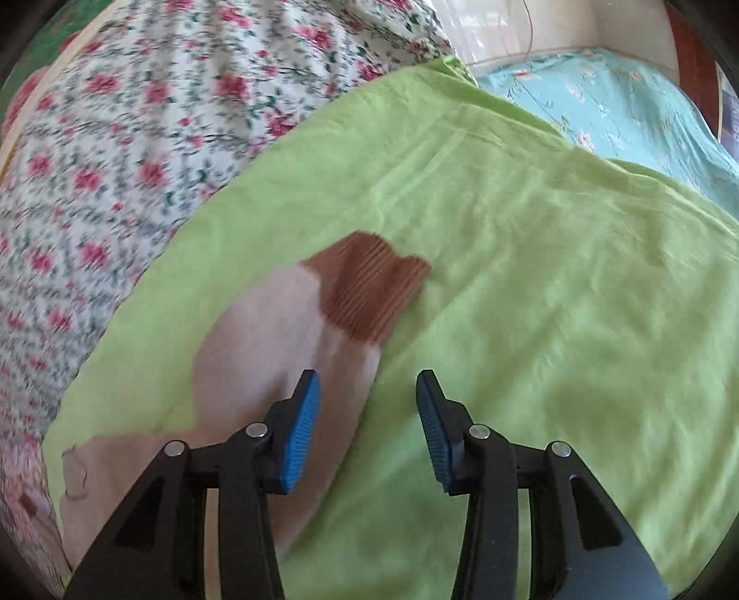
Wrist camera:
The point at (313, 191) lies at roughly 24.8 cm from the camera.
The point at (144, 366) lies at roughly 25.2 cm from the camera.
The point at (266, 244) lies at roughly 24.1 cm from the camera.
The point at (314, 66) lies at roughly 26.4 cm from the camera.
